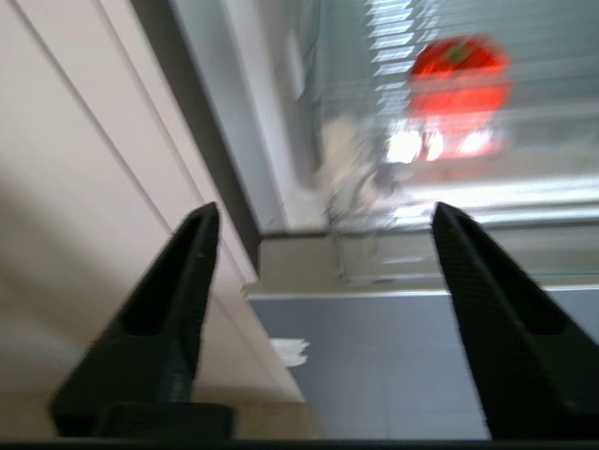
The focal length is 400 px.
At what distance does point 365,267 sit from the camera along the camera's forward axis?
0.358 meters

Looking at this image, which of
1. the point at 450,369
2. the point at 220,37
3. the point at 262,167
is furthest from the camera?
the point at 450,369

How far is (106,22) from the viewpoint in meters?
0.243

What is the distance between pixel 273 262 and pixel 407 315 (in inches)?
5.14

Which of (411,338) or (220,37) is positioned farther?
(411,338)

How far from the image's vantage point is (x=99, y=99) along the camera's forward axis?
0.939 feet

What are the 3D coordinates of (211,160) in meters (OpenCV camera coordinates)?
(-0.074, -0.055, 0.340)

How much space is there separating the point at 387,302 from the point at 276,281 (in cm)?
9.8

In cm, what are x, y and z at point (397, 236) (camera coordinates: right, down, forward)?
(8.9, 1.0, 37.1)

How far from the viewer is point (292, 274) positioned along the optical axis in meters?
0.364

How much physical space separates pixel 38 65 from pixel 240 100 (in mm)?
136

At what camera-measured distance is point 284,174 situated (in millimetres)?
334

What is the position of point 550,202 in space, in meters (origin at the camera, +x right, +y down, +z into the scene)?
(0.211, -0.019, 0.341)

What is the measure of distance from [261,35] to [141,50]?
3.28 inches

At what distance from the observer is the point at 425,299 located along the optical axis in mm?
340

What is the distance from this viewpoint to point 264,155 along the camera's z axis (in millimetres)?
312

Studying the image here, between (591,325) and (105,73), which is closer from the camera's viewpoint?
(105,73)

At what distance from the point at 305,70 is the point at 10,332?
69.2cm

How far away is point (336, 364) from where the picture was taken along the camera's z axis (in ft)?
1.566

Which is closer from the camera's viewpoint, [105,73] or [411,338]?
[105,73]

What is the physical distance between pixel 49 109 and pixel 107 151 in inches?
2.01

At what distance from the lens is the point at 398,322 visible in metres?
0.378

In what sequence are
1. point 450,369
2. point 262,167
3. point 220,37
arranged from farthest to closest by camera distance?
1. point 450,369
2. point 262,167
3. point 220,37
